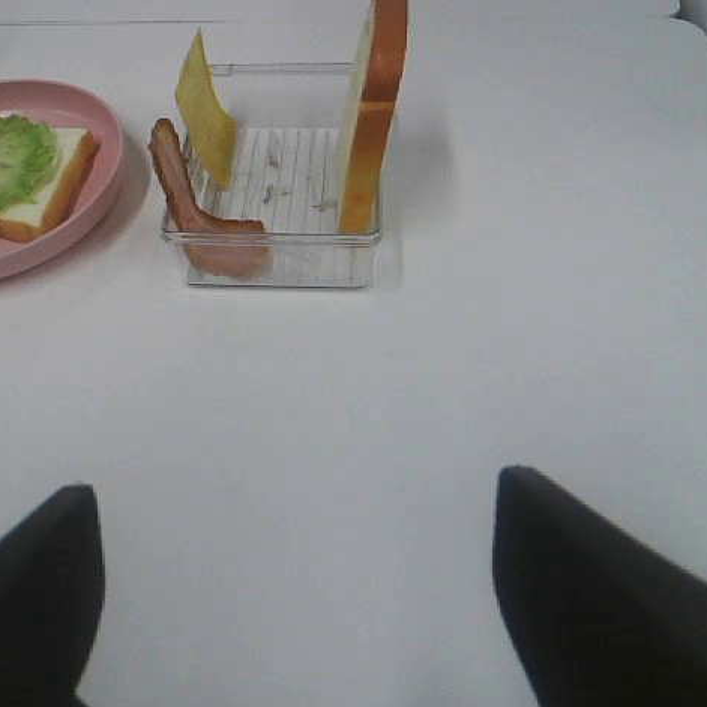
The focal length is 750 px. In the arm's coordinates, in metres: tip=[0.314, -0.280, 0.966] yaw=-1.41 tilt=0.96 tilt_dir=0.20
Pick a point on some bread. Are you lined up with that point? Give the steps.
Bread: pixel (380, 56)
Where the gripper would land, going straight down: below the picture
Offset right in the picture ≈ 0.044 m
Offset up in the picture ≈ 0.321 m
Picture right, in the arm's axes = (cos(yaw), sin(yaw)) = (cos(-1.41), sin(-1.41)) = (0.160, -0.987)
Picture up, in the arm's axes = (-sin(yaw), cos(yaw)) = (0.987, 0.160)
Move = offset right × picture right + offset up × picture up = 0.044 × (0.160, -0.987) + 0.321 × (0.987, 0.160) = (0.324, 0.008) m
Goal = tip + move = (0.314, -0.280) + (0.324, 0.008) = (0.638, -0.272) m
Length of the move = √(0.324² + 0.008²) = 0.324 m
Lined up (within 0.02 m)? 0.324 ≥ 0.02, so no
